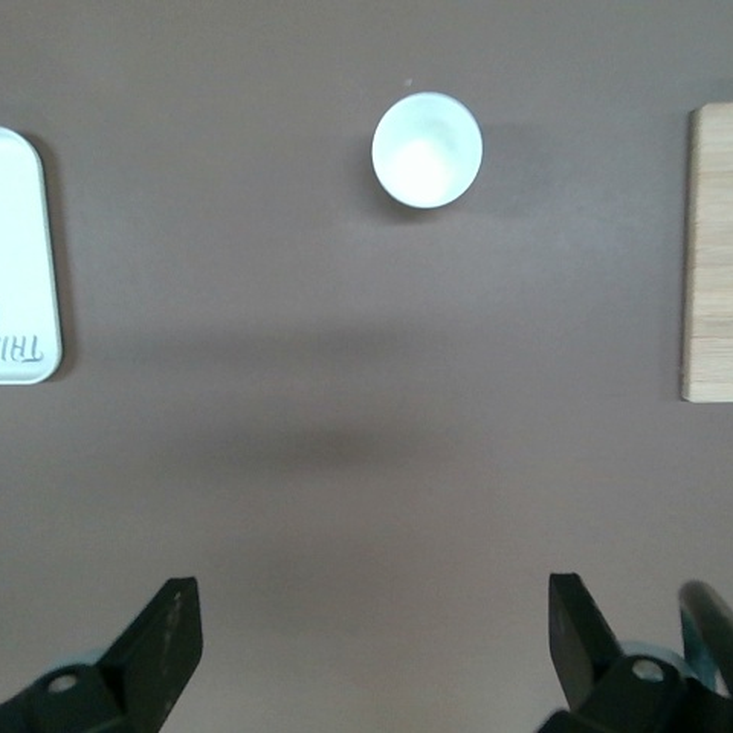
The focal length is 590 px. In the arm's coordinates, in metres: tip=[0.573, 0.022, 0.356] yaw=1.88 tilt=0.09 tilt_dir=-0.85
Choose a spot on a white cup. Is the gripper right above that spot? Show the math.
White cup: pixel (428, 145)
Spot straight below the gripper: (428, 375)
Offset right in the picture: about 0.002 m
Offset up in the picture: about 0.187 m
Picture right, in the arm's axes = (cos(yaw), sin(yaw)) = (cos(1.88), sin(1.88)) = (-0.304, 0.953)
Picture up, in the arm's axes = (-sin(yaw), cos(yaw)) = (-0.953, -0.304)
Move = offset right * picture right + offset up * picture up = 0.002 * (-0.304, 0.953) + 0.187 * (-0.953, -0.304) = (-0.179, -0.055) m
New position = tip + move = (0.573, 0.022) + (-0.179, -0.055) = (0.394, -0.033) m
Length of the move = sqrt((-0.179)^2 + (-0.055)^2) = 0.187 m
Lined up (within 0.02 m)? 0.187 >= 0.02, so no
